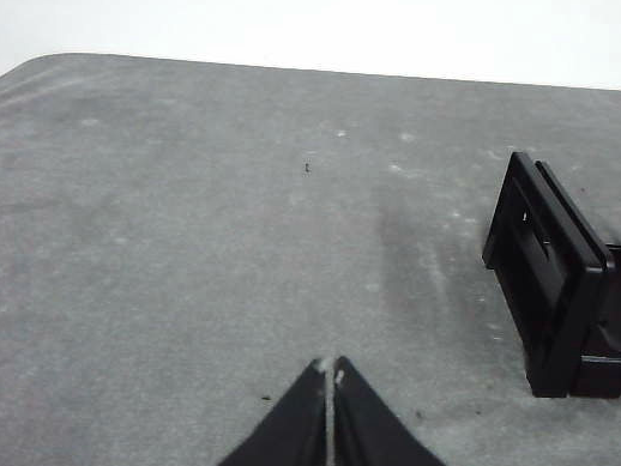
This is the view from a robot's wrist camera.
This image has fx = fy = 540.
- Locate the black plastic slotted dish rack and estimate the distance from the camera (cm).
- (591, 298), 23 centimeters
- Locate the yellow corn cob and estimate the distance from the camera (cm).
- There isn't a yellow corn cob in this view.
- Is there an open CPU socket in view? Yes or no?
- no
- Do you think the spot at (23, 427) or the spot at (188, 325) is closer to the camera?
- the spot at (23, 427)
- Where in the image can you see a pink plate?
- No pink plate in view, so I can't say.
